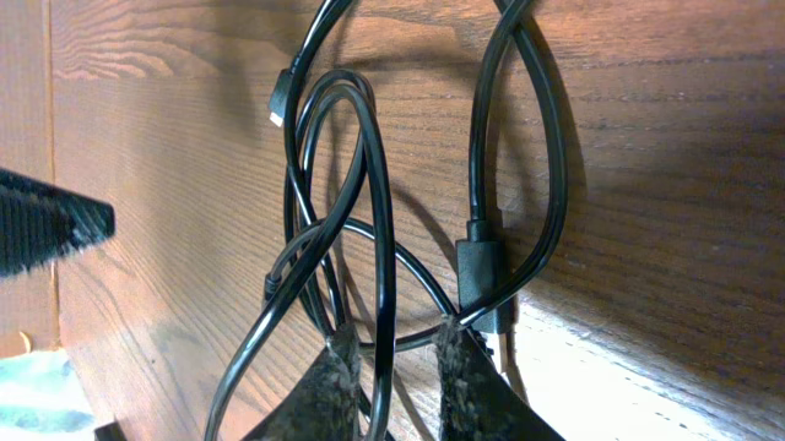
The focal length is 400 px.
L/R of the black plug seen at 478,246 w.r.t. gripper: right
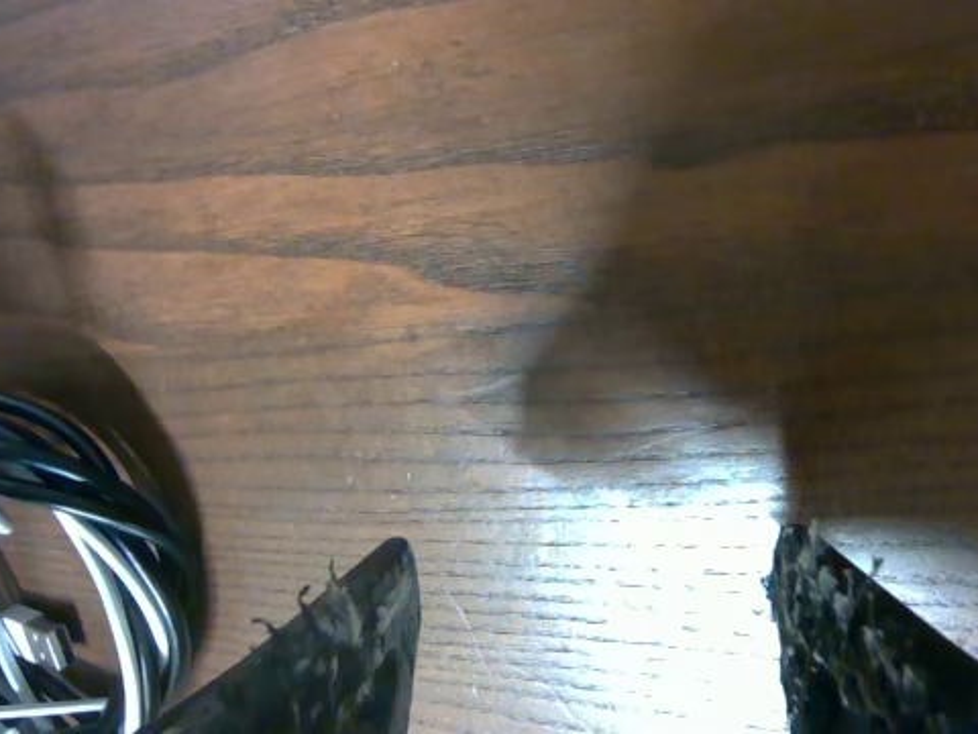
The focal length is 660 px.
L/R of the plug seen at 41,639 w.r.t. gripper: left
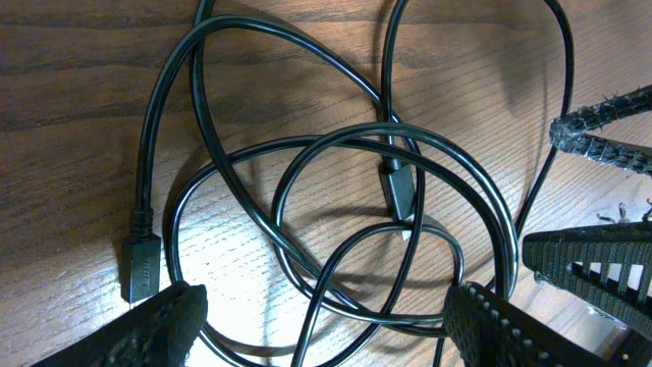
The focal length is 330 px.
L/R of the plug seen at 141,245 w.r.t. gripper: left
